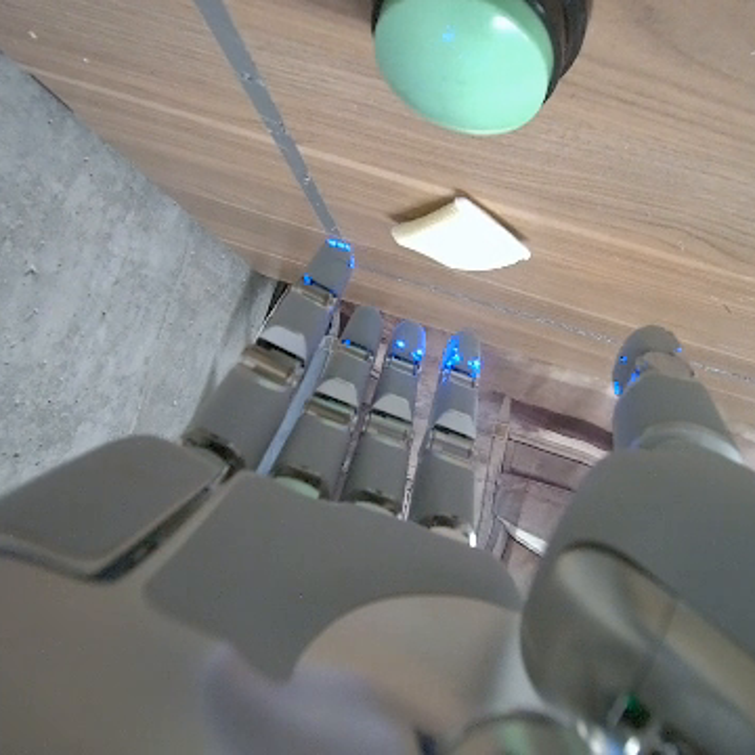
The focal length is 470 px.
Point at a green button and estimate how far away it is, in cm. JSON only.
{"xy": [462, 49], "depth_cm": 16.9}
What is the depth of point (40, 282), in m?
0.450
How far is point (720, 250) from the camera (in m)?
0.312
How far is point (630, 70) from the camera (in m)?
0.198
